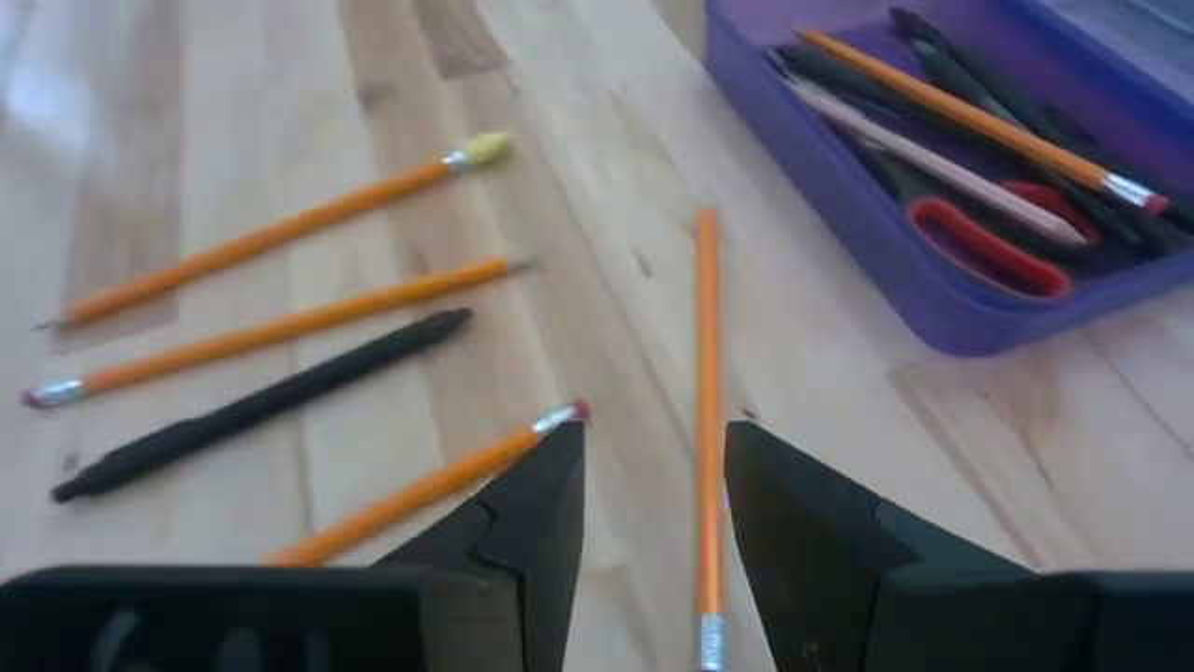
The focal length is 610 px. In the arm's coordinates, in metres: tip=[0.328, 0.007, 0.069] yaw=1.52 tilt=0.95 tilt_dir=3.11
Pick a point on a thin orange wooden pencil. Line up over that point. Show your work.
Thin orange wooden pencil: pixel (711, 588)
Where the gripper would land: (642, 562)
Error right in the image ≈ 0.019 m
Error up in the image ≈ -0.008 m
Image right, in the arm's axes = (cos(yaw), sin(yaw)) = (cos(1.52), sin(1.52)) = (0.051, 0.999)
Image up, in the arm's axes = (-sin(yaw), cos(yaw)) = (-0.999, 0.051)
Move = error right × image right + error up × image up = 0.019 × (0.051, 0.999) + (-0.008) × (-0.999, 0.051) = (0.009, 0.019) m
Target = tip + move = (0.328, 0.007) + (0.009, 0.019) = (0.337, 0.026) m
Distance to move = √(0.009² + 0.019²) = 0.021 m
Lined up before the move (within 0.02 m)? 0.021 ≥ 0.02, so no
